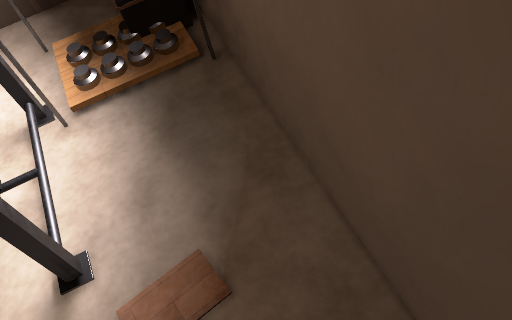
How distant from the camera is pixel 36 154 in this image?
2.671 meters

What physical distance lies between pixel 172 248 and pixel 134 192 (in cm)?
45.9

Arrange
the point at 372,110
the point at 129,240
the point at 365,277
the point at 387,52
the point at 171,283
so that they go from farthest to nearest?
the point at 129,240, the point at 171,283, the point at 365,277, the point at 372,110, the point at 387,52

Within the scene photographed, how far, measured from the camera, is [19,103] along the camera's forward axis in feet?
9.623

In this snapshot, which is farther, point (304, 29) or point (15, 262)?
point (15, 262)

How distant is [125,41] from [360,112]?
2317 mm

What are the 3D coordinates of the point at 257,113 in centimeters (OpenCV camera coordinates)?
(0.9, -28.8, 280.1)

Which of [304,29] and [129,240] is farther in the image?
[129,240]

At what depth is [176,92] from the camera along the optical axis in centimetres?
303.5

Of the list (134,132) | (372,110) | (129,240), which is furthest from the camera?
(134,132)

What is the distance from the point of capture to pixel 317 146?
2.176 m

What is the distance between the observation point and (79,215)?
259.3cm

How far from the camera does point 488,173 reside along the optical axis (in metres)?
0.969

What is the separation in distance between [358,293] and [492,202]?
1.180 m

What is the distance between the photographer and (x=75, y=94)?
10.113 feet

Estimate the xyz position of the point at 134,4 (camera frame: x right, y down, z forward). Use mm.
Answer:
(-834, -1067, 3097)

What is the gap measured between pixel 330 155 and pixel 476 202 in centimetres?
99.5

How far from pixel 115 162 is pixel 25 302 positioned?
0.907m

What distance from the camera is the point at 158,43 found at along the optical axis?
313.2 cm

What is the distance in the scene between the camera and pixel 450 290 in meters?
1.457

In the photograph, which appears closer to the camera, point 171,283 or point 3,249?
point 171,283

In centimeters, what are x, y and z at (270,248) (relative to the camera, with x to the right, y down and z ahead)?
(7.3, 44.5, 226.8)

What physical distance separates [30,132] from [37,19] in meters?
1.549
